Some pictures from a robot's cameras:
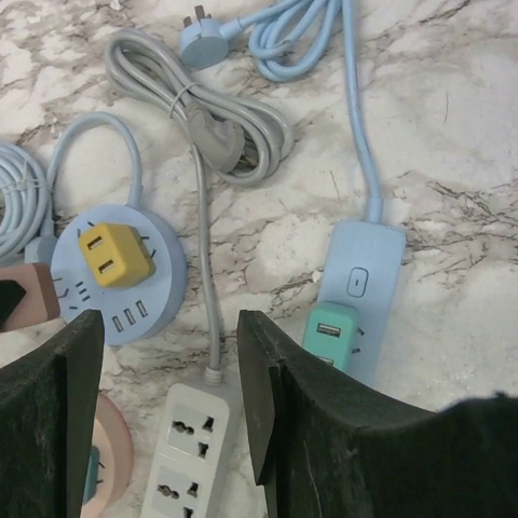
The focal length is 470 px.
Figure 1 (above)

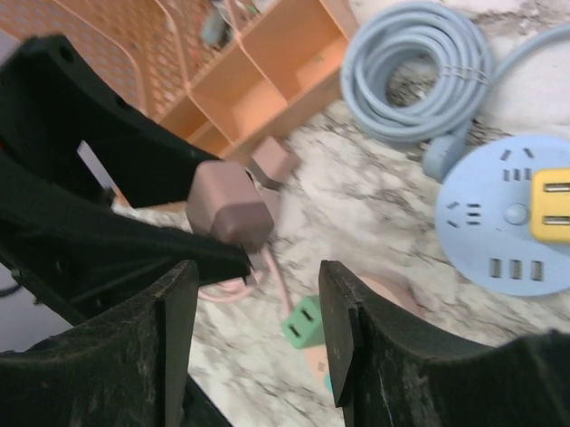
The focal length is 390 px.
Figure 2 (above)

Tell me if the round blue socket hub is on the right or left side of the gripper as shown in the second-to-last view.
Left.
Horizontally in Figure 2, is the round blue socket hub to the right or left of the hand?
Right.
